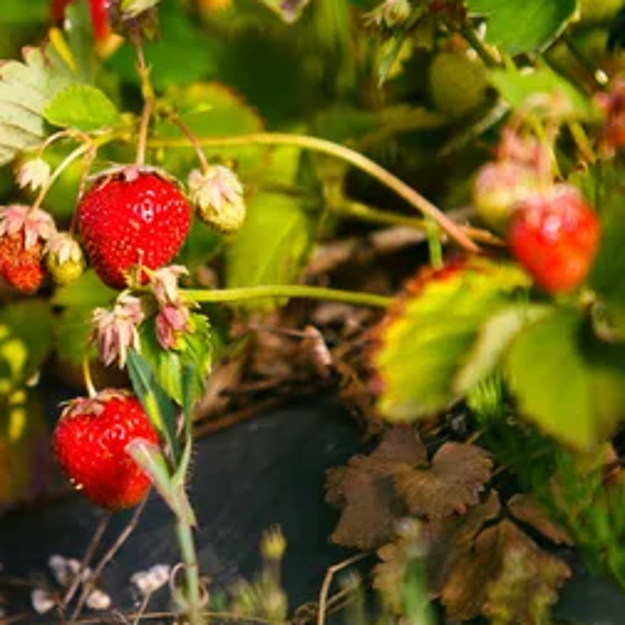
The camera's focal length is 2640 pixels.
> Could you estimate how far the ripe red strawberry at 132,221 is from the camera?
The ripe red strawberry at 132,221 appears at a camera distance of 0.615 meters.
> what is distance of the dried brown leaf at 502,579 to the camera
The camera depth at the dried brown leaf at 502,579 is 0.616 meters.
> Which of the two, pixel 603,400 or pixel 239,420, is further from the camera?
Between pixel 603,400 and pixel 239,420, the greater distance from the camera belongs to pixel 239,420.
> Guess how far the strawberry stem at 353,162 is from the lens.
Looking through the camera, the strawberry stem at 353,162 is about 0.642 meters away.
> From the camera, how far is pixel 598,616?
Pixel 598,616 lies at roughly 0.620 meters from the camera.
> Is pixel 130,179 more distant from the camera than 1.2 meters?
no
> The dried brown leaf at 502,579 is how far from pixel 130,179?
The vector from pixel 130,179 to the dried brown leaf at 502,579 has a length of 0.127 meters.
